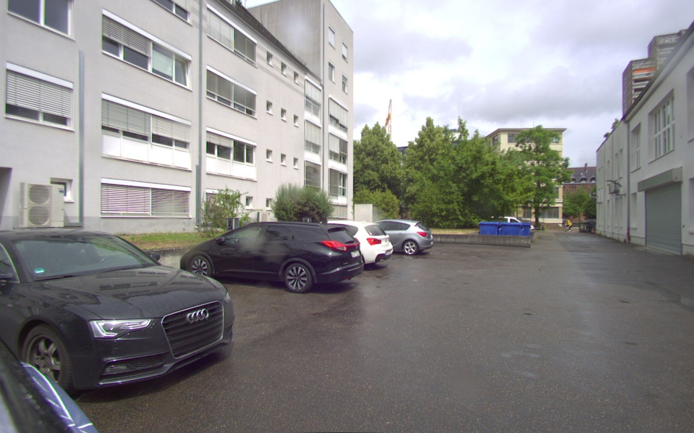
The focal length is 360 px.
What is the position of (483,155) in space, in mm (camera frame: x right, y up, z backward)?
(10861, 4458, -27662)

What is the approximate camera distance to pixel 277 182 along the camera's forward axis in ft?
79.1

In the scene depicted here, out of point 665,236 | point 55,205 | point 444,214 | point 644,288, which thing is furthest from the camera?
point 444,214

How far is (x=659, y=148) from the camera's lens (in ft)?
64.3

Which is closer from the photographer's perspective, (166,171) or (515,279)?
(515,279)

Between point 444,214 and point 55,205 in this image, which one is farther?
point 444,214

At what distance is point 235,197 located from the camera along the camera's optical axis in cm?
1677

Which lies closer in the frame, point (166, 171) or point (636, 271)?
point (636, 271)

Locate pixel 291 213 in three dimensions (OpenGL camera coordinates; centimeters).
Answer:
(-248, 10, -1797)

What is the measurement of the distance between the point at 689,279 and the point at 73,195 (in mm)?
18426

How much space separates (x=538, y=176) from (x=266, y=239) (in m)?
54.4

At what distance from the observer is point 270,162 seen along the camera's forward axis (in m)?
23.6

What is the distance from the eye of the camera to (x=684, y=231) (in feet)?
50.8

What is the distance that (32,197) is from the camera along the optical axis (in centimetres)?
1079

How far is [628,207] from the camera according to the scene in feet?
82.3

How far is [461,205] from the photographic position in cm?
2748

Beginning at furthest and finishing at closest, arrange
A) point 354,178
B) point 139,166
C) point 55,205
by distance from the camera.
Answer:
1. point 354,178
2. point 139,166
3. point 55,205

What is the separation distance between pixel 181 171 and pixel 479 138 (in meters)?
23.8

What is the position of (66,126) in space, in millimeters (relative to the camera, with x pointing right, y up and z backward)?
(-9359, 2934, -12268)

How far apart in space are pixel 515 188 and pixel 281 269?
25390mm

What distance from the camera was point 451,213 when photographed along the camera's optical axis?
27933 millimetres

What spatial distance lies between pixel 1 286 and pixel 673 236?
23222 millimetres

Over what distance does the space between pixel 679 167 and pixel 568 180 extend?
3968 centimetres
